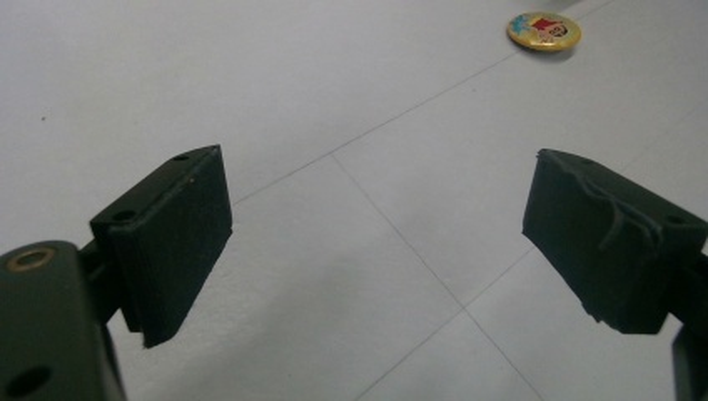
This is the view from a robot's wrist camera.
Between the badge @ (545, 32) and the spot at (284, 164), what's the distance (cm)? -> 18 cm
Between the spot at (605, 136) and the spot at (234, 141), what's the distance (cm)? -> 19 cm
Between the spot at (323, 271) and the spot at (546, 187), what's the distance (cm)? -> 9 cm
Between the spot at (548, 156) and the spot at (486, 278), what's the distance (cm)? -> 7 cm
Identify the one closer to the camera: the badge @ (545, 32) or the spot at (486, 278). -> The spot at (486, 278)
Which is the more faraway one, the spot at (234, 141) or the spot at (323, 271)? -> The spot at (234, 141)
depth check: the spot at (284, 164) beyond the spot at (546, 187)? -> Yes
